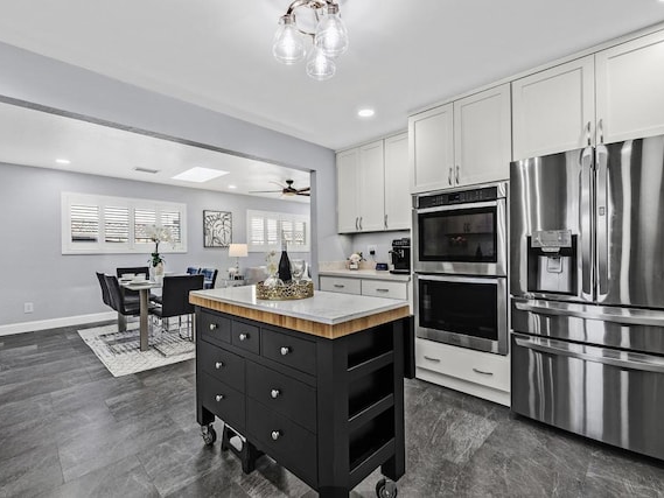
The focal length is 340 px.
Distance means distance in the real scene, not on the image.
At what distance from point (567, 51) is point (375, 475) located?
289 cm

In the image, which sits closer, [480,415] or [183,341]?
[480,415]

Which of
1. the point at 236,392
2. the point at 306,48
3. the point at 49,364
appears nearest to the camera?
the point at 236,392

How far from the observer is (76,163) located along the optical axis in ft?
16.3

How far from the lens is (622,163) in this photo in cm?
204

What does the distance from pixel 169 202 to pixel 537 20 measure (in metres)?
6.45

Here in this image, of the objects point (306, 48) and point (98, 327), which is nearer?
point (306, 48)

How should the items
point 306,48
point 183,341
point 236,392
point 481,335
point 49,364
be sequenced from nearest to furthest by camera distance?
1. point 236,392
2. point 306,48
3. point 481,335
4. point 49,364
5. point 183,341

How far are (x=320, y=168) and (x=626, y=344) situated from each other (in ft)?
10.6

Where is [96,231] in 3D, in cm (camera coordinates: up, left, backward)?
(30, 407, -570)

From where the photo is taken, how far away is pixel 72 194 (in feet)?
17.9

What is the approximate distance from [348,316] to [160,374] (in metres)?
2.78

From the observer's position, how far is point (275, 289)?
1820 millimetres

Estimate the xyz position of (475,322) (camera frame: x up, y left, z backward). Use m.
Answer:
(-0.59, -1.14, -2.72)

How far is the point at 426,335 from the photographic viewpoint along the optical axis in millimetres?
3038

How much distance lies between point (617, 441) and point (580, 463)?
28 centimetres

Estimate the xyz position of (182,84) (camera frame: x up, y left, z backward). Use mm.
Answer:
(1268, 1156, -2567)

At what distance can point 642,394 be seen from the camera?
1.95m

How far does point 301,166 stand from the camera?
394 cm

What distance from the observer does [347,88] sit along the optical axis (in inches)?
107

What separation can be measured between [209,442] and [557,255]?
2.54 metres

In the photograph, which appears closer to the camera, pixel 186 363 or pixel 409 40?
pixel 409 40

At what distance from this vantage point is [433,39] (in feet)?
6.91
